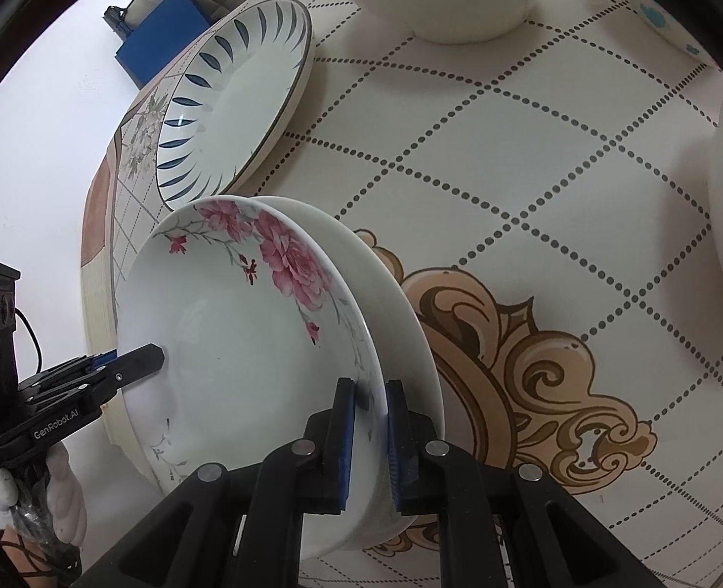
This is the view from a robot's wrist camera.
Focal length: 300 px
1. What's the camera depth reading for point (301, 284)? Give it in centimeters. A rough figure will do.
12
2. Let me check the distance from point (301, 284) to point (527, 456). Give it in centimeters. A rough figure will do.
13
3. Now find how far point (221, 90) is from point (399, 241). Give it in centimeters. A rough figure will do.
22
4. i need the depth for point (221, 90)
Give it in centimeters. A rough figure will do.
20
